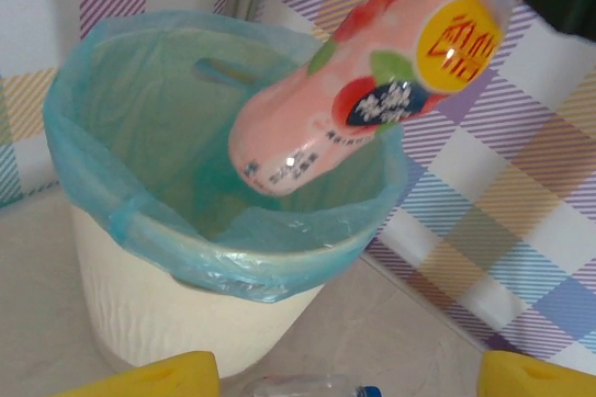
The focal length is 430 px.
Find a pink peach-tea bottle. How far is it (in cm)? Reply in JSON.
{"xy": [413, 45], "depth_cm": 20.1}
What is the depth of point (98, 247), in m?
0.297
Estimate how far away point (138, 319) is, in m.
0.344
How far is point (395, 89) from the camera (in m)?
0.216
